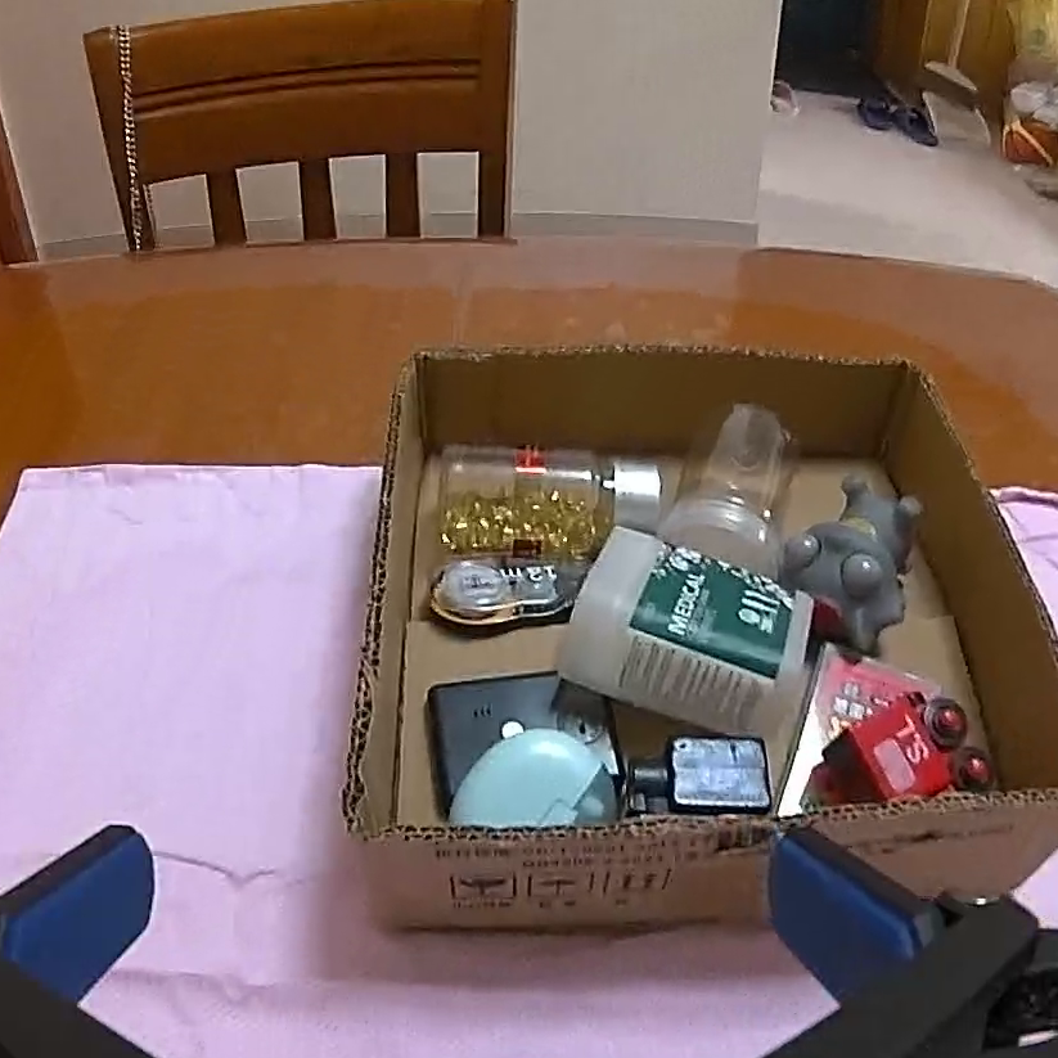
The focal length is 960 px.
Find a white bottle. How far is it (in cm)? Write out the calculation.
Position in the image: (689, 635)
Edge pixels: (578, 598), (809, 678)
Apparent size = sqrt((809 - 578)^2 + (678 - 598)^2) = 244 px
Physical size: about 8.5 cm
Depth = focal length * physical size / apparent size = 960 * 8.5 / 244 = 33.4 cm
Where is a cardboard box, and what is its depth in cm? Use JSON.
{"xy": [975, 630], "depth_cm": 36.5}
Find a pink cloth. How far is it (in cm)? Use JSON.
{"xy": [153, 653], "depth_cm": 40.5}
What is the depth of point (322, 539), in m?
0.447
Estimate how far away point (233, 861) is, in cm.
34.0
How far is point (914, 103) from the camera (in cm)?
297.0
